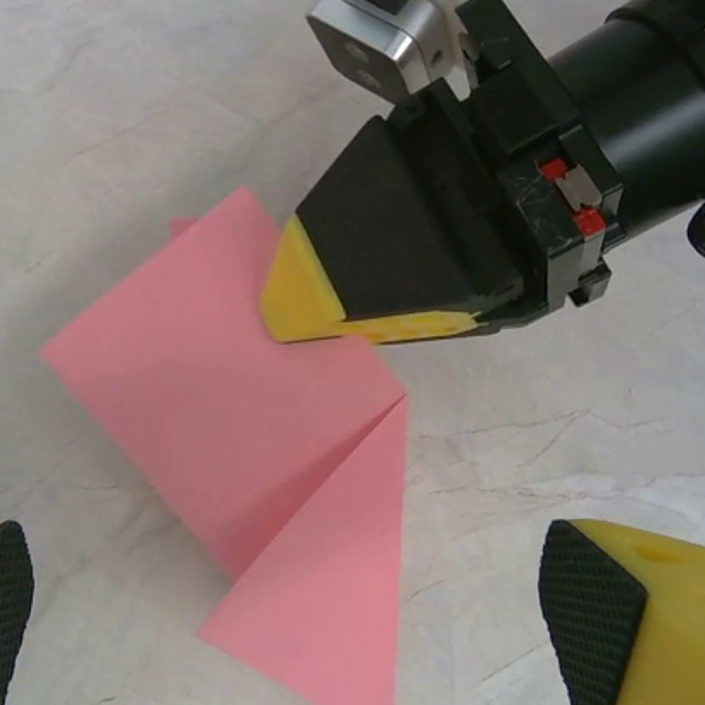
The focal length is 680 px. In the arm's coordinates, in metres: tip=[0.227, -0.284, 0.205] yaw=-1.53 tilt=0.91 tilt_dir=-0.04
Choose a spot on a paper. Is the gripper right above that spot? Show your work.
Paper: at (243, 426)
Where the gripper would land: (240, 597)
Offset right in the picture ≈ -0.001 m
Offset up in the picture ≈ 0.048 m
Picture right, in the arm's axes = (cos(yaw), sin(yaw)) = (cos(-1.53), sin(-1.53)) = (0.041, -0.999)
Picture up, in the arm's axes = (-sin(yaw), cos(yaw)) = (0.999, 0.041)
Move = offset right × picture right + offset up × picture up = -0.001 × (0.041, -0.999) + 0.048 × (0.999, 0.041) = (0.048, 0.003) m
New position = tip + move = (0.227, -0.284) + (0.048, 0.003) = (0.275, -0.281) m
Distance to move = √(0.048² + 0.003²) = 0.048 m
Lined up (within 0.02 m)? 0.048 ≥ 0.02, so no
